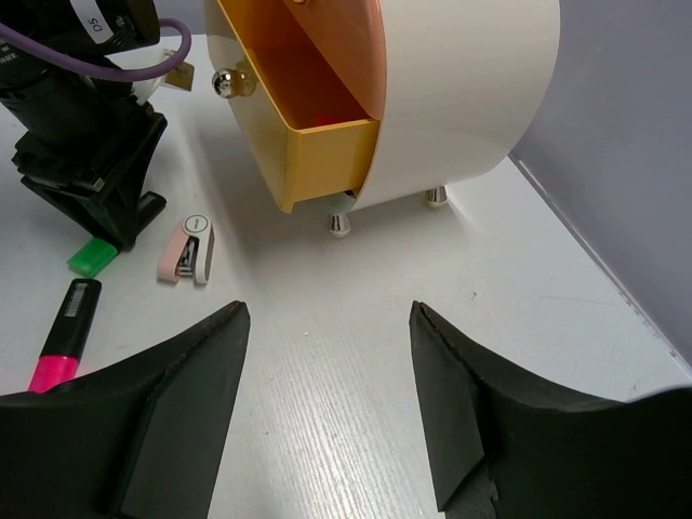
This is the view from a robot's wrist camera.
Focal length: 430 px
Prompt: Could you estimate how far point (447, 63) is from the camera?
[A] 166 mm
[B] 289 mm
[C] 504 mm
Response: B

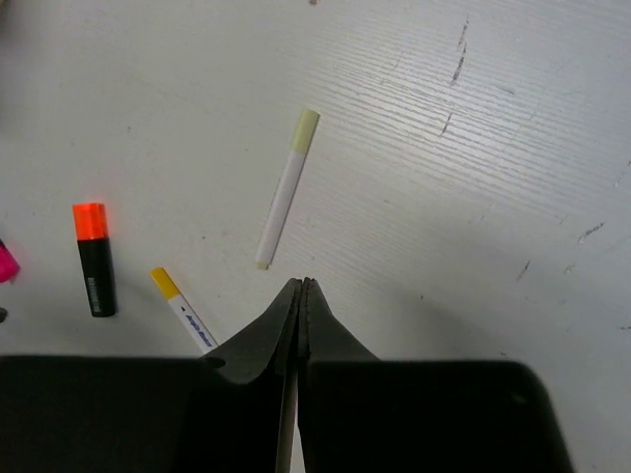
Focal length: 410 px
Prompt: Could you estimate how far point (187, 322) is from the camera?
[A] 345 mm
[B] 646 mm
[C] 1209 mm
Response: A

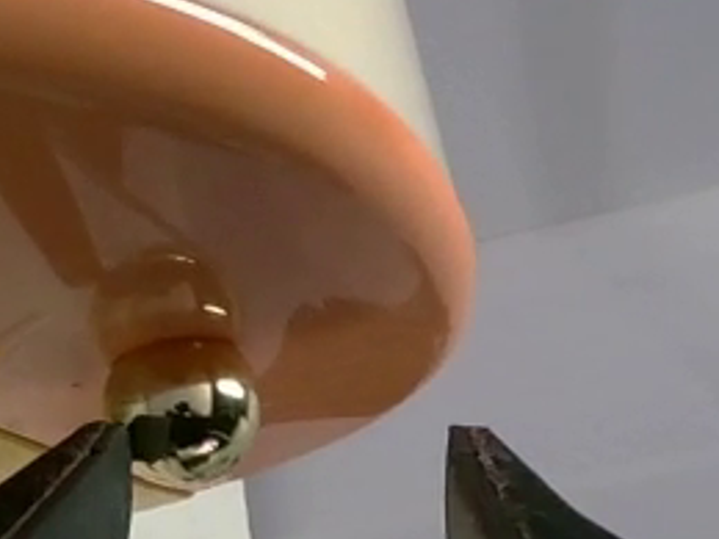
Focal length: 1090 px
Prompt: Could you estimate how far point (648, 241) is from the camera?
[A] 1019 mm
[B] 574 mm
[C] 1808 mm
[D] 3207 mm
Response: A

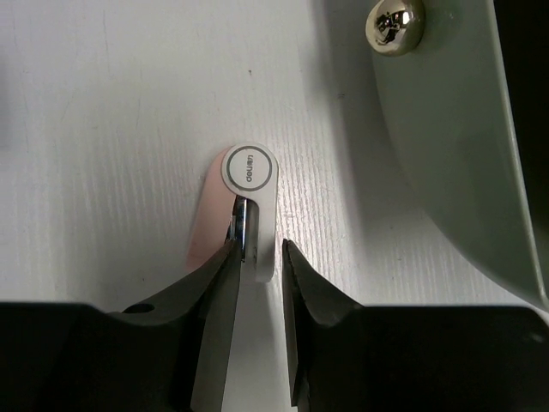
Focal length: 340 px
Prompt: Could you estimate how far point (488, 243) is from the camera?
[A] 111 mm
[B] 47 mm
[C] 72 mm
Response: A

